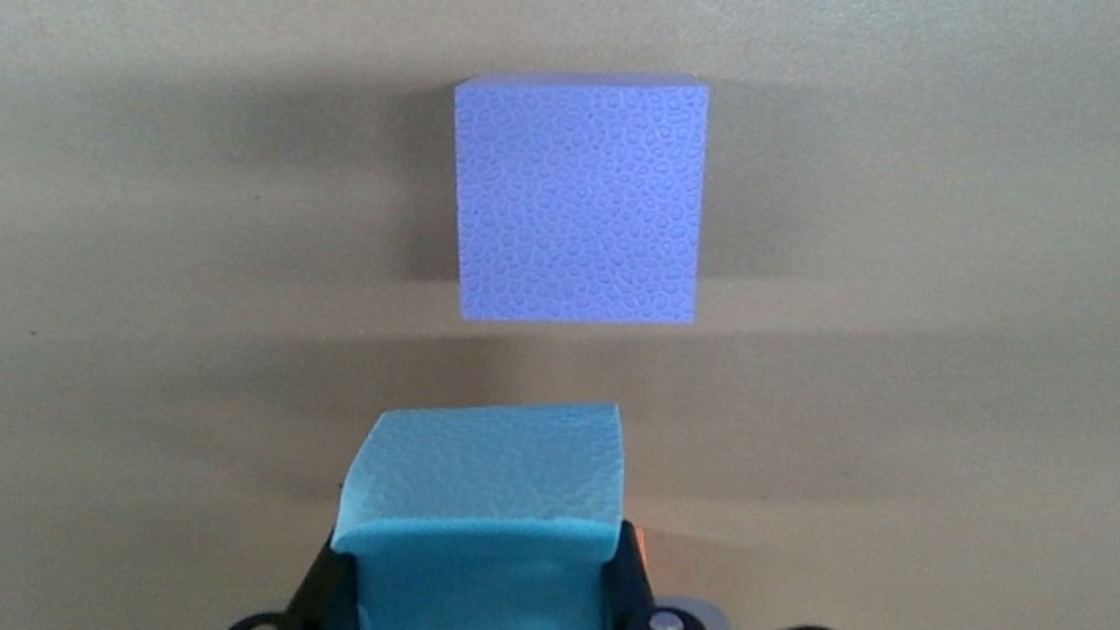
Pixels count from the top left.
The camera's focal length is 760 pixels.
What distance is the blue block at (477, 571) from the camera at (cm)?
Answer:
14.1 centimeters
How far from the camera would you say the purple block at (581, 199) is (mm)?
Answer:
184 millimeters
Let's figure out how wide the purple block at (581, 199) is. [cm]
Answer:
5.9 centimeters
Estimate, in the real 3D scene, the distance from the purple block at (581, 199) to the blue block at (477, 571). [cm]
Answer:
8.8 centimeters
